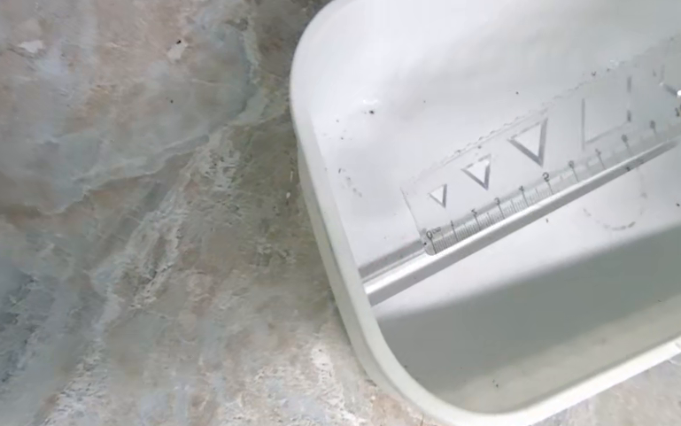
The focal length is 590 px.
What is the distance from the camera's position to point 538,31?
29.0cm

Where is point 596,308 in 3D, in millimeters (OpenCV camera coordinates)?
(130, 46, 281)

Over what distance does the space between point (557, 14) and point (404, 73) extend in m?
0.079

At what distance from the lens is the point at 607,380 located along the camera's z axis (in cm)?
19.9

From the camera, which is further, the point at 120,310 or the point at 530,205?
the point at 120,310

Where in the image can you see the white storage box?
(520, 397)

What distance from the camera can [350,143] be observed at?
11.16 inches

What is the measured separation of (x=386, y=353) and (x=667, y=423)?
17.8 cm

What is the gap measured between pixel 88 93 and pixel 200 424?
0.134 meters

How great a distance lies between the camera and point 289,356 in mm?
247

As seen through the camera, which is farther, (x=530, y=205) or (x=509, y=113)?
(x=509, y=113)

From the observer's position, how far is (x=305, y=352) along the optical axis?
249 mm

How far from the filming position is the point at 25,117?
25.9 centimetres

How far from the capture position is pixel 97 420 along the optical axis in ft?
0.746

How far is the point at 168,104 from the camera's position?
0.896 ft

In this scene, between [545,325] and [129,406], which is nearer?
[129,406]

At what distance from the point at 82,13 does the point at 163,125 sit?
5.6 centimetres

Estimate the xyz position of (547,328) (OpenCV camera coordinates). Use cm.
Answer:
(10.1, 5.3, 27.3)

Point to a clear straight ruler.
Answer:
[567,158]
